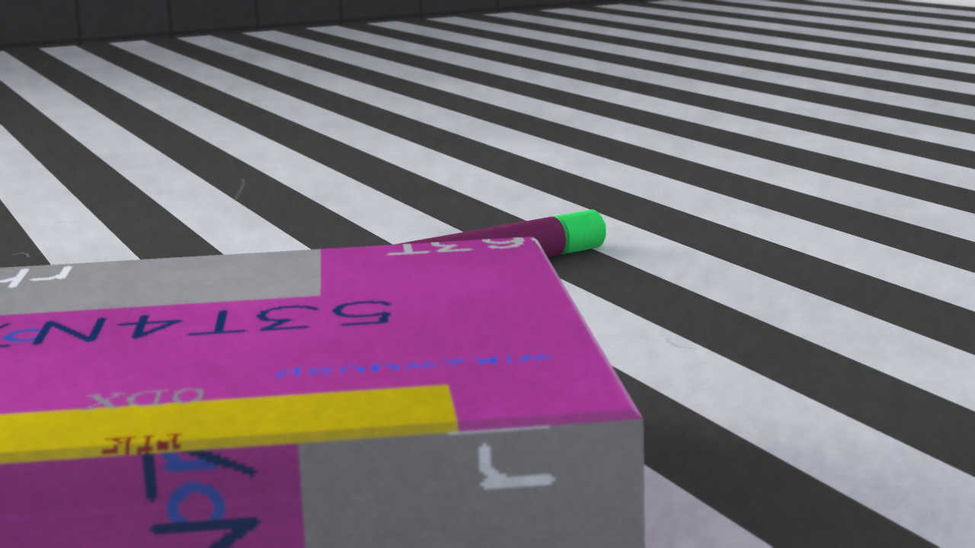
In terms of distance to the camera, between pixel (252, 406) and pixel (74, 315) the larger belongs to pixel (74, 315).
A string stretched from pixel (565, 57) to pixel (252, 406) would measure 524 mm.
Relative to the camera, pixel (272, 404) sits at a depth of 158 mm.
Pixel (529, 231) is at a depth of 319 mm.
